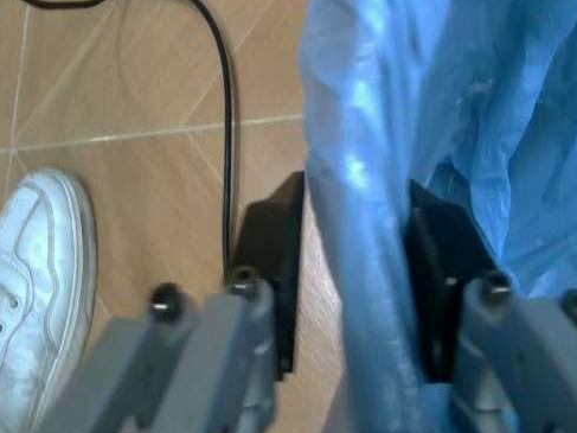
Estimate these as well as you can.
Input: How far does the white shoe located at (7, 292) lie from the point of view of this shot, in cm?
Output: 33.6
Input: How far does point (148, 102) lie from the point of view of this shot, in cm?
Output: 38.8
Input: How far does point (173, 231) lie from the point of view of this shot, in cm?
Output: 36.4
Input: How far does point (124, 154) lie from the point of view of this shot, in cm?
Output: 38.8
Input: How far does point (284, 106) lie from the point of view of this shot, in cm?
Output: 34.9
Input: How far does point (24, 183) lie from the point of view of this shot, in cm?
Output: 36.7
